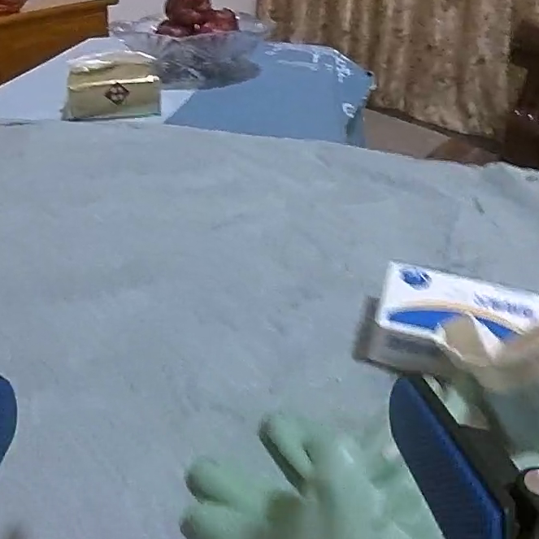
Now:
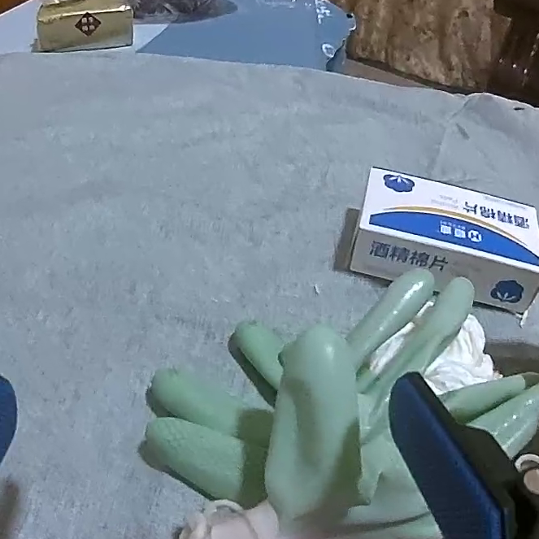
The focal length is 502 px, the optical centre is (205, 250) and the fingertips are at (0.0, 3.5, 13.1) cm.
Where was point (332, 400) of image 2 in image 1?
[351, 482]
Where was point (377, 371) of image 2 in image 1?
[391, 460]
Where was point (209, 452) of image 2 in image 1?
[242, 532]
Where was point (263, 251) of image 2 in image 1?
[290, 338]
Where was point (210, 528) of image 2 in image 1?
out of view
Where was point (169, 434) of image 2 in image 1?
[207, 515]
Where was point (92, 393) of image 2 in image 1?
[135, 472]
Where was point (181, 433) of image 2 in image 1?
[218, 515]
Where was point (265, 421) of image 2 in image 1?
[291, 504]
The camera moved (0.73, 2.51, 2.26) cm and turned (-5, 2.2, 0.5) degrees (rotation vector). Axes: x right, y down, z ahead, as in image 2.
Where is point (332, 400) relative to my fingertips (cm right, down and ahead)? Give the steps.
Same point in image 1: (351, 482)
Lens distortion: too large to triangulate
Depth ≈ 13.3 cm
Right of the camera ≈ 3.6 cm
Down from the camera ≈ 4.2 cm
From the fingertips = (right, down, depth) - fingertips = (3.6, 4.2, 13.3) - (0.0, 3.5, 13.1) = (3.6, 0.7, 0.2) cm
Between the fingers? maybe
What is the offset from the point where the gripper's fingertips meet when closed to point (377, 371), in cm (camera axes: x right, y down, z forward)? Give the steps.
Same point in image 1: (391, 460)
Lens distortion: too large to triangulate
Depth ≈ 17.5 cm
Right of the camera ≈ 6.4 cm
Down from the camera ≈ 4.5 cm
From the fingertips = (right, down, depth) - fingertips = (6.4, 4.5, 17.5) - (0.0, 3.5, 13.1) = (6.4, 1.0, 4.4) cm
Between the fingers? no
